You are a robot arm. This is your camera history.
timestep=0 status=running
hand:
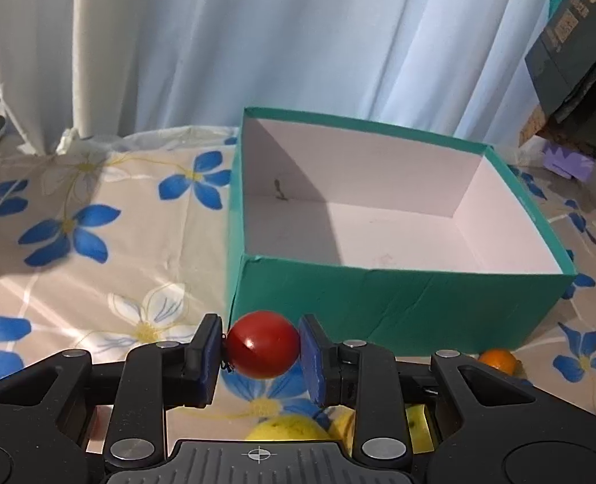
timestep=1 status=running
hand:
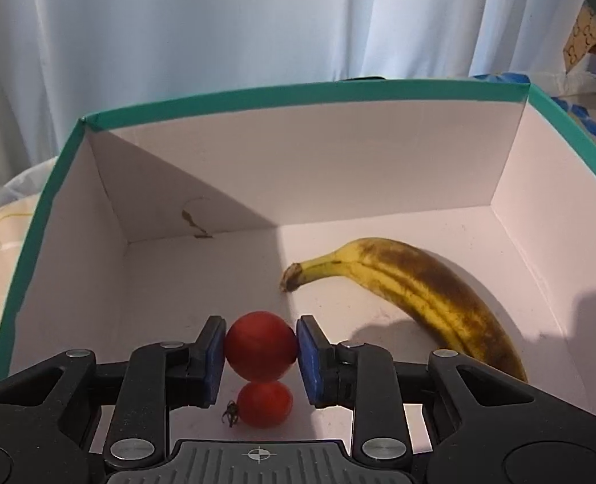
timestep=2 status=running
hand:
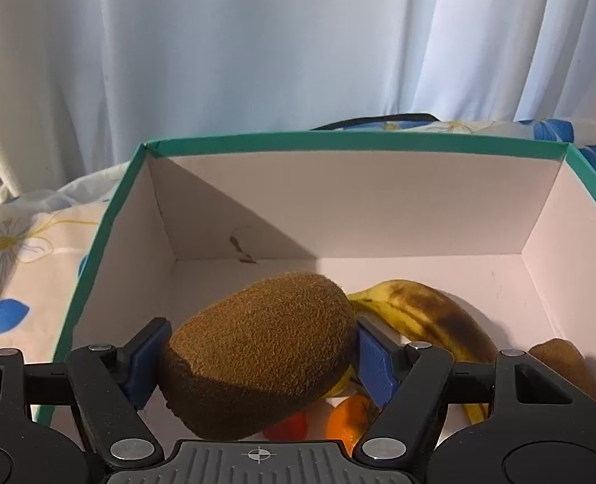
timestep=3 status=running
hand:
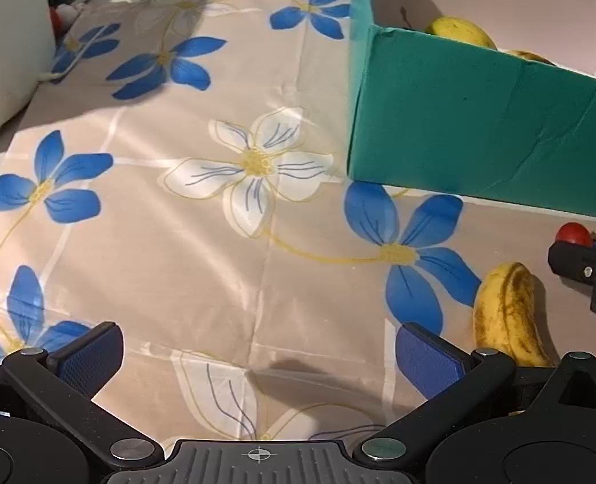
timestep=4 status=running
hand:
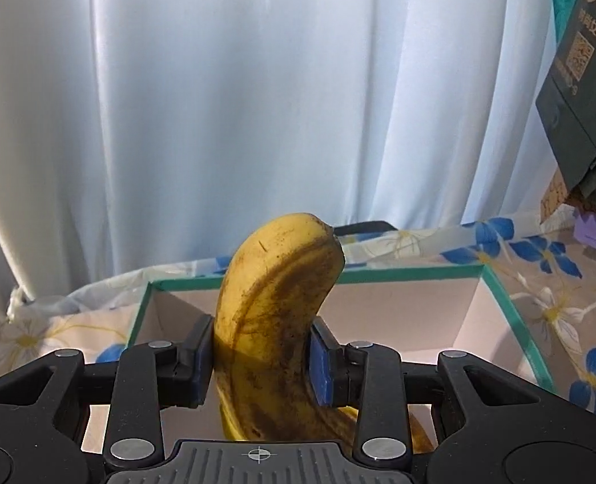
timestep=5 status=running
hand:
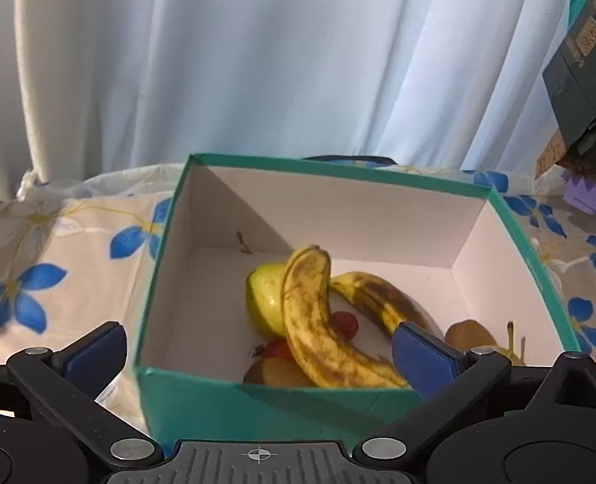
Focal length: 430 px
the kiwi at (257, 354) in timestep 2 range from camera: 4.6 inches
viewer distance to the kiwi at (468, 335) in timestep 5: 13.4 inches
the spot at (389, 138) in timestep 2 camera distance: 9.8 inches
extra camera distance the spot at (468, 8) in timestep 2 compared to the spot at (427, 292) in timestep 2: 5.2 inches
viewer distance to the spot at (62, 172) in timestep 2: 16.3 inches
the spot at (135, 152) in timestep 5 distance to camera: 20.0 inches
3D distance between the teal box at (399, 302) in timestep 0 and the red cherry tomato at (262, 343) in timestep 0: 7.3 inches
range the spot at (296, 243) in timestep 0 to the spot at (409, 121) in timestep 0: 15.5 inches
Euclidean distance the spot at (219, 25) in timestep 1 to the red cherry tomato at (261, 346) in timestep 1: 13.9 inches
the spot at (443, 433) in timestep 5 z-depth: 2.7 inches
